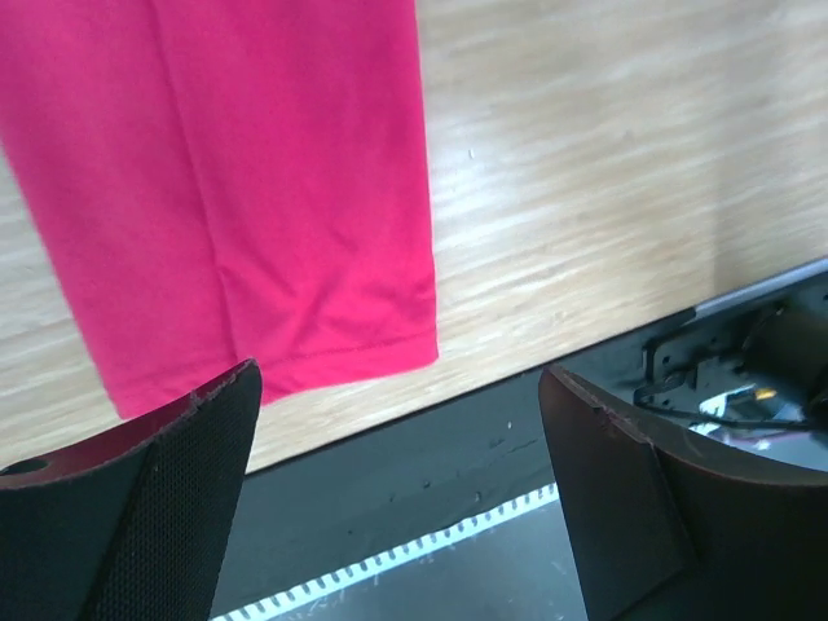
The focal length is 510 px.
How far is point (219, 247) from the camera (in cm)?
24.7
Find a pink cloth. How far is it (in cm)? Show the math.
Position in the image: (216, 155)
Edges: (31, 211), (426, 183)
Span in pixels = √((426 − 31)² + (211 − 183)²) = 396 px
Physical span ≈ 18.1 cm
Distance = focal length × physical span ÷ span in pixels = 510 × 18.1 ÷ 396 = 23.3 cm
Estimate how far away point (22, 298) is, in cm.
23.5
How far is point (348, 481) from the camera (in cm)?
33.2
